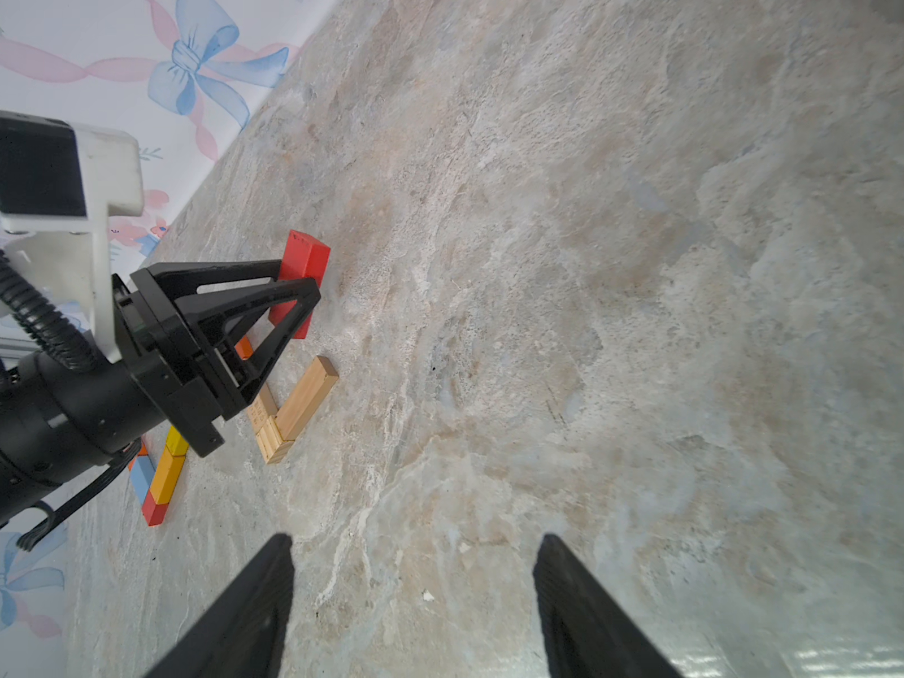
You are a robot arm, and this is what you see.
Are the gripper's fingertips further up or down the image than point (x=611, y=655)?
up

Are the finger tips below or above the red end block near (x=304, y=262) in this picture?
below

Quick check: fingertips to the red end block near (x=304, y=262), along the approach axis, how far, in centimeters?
17.1 cm

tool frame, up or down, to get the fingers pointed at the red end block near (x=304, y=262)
up

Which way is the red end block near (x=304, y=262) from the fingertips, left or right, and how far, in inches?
2.9 in to the left

